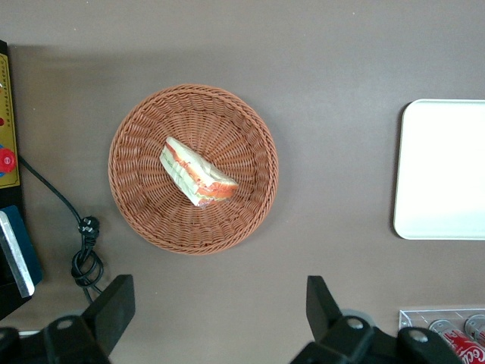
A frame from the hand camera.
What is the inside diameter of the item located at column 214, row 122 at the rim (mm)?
272
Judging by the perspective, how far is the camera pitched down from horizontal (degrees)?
83
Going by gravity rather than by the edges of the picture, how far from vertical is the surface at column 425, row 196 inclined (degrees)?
89
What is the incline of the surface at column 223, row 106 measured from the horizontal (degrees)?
62
